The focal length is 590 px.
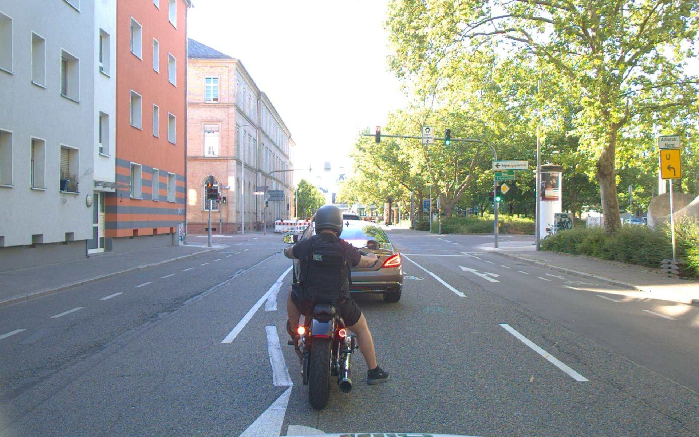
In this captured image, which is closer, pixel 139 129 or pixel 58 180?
pixel 58 180

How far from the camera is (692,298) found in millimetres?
11704

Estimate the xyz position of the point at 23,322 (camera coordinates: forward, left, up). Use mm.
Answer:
(8825, 4983, -1544)

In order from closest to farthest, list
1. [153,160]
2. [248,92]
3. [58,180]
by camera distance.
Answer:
[58,180]
[153,160]
[248,92]

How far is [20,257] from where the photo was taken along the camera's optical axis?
51.2ft

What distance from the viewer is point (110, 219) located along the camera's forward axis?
71.7ft

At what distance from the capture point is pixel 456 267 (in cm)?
1845

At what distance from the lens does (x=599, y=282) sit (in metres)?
15.0

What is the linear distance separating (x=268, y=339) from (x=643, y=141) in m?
19.2

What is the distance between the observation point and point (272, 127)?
2802 inches

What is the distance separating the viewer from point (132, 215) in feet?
76.4

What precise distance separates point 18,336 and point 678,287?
12725mm

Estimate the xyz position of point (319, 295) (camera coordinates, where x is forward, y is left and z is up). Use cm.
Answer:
(482, 29, -63)

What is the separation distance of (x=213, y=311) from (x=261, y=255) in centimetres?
1398

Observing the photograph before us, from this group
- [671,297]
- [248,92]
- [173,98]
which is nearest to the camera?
[671,297]

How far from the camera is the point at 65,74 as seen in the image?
18.5 metres

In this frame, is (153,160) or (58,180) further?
(153,160)

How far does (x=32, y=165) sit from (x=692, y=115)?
2338 cm

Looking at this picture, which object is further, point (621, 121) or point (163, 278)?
point (621, 121)

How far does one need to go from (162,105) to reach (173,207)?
4832 millimetres

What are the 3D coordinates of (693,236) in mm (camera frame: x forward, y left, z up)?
(15390, -8852, -551)

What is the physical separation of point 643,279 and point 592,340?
27.2ft

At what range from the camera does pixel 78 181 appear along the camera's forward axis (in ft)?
60.9
